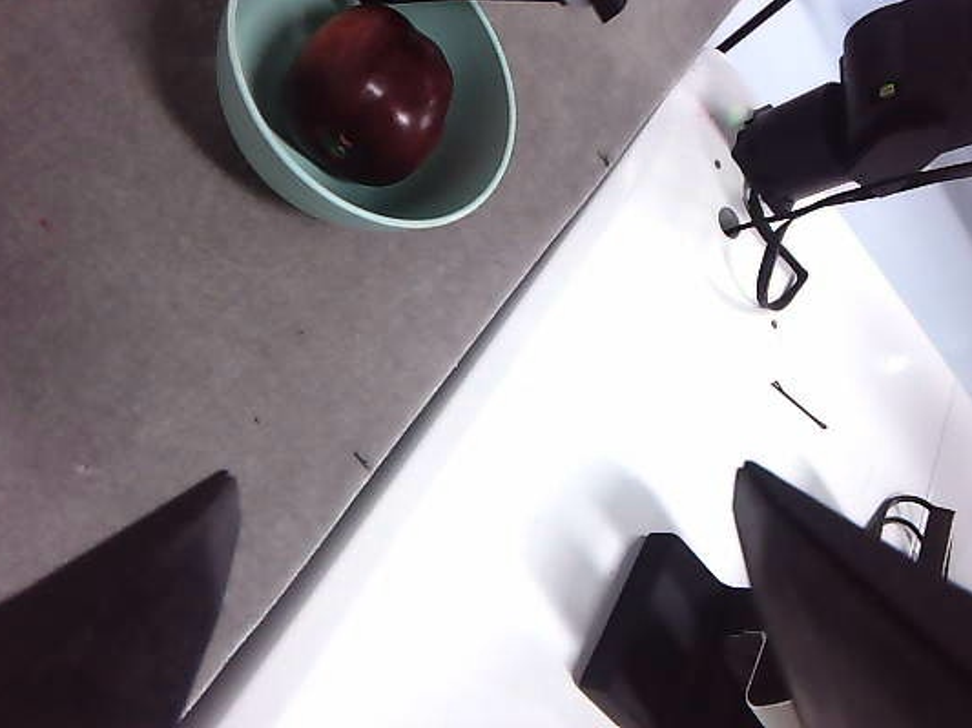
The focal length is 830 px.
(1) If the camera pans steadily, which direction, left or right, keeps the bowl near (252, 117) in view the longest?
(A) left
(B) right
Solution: A
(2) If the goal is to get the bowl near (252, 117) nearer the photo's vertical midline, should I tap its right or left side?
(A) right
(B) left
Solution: B
